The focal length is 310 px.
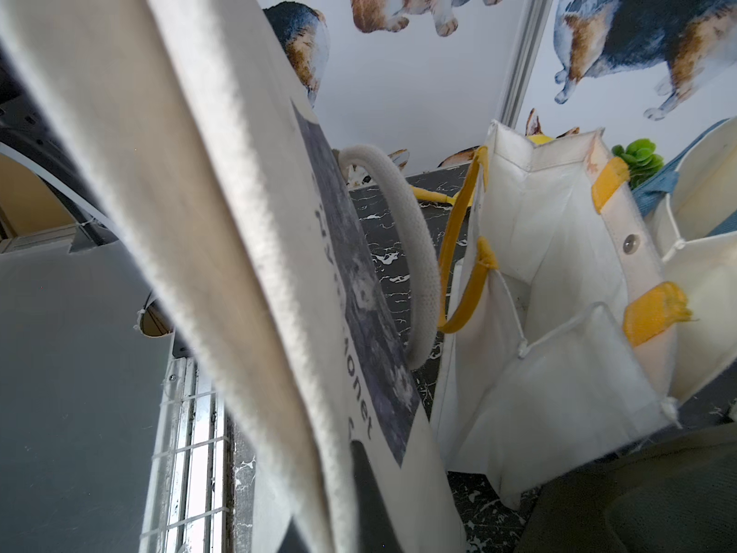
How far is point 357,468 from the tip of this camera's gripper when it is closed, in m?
0.025

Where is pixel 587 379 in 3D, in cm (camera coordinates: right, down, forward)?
(13.6, 6.1, 20.6)

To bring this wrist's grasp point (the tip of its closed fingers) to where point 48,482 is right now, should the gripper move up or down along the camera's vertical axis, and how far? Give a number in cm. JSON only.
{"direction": "down", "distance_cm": 18.7}

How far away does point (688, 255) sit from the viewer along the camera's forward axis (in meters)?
0.247

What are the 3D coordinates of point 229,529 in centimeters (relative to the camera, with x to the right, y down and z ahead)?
(-15.4, 26.0, 32.4)

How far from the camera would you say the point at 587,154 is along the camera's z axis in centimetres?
35.8

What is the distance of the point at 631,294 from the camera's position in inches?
9.51

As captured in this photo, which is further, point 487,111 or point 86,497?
point 487,111

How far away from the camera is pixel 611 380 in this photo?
19.3 cm

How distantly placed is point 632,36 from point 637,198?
423 mm

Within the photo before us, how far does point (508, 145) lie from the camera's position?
0.376 meters

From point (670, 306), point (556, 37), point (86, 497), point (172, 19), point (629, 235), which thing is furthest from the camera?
point (556, 37)

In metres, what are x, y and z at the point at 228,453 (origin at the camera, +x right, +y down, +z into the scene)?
(-0.177, 0.207, 0.371)

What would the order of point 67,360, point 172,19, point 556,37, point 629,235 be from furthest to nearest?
point 556,37 > point 67,360 > point 629,235 > point 172,19

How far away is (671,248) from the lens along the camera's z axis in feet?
0.794

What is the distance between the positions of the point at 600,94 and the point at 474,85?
0.243 m

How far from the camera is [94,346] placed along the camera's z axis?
475 mm

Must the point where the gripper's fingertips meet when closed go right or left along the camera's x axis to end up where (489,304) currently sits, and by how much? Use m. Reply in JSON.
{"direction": "right", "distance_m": 0.098}

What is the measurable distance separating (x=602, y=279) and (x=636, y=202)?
0.079m

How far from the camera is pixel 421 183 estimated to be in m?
0.742

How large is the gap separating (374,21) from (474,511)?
73.1 cm

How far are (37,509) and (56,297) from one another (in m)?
0.379

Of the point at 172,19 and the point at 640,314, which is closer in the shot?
the point at 172,19

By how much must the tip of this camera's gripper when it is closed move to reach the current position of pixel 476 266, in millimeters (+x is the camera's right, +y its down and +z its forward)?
(86, -59, 156)

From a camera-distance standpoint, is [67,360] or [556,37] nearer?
[67,360]

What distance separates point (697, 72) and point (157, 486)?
88.3 cm

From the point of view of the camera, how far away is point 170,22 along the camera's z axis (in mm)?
51
